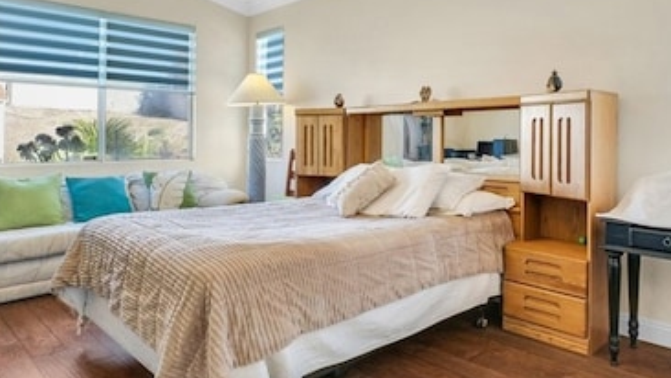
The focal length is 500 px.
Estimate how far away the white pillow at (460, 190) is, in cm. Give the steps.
Edges: (432, 210), (484, 177)
Actual size: about 39.7 cm
Size in the image = sqrt((484 - 432)^2 + (210 - 177)^2) = 62 px
Depth = focal length * actual size / size in the image = 500 * 39.7 / 62 = 320.2 cm
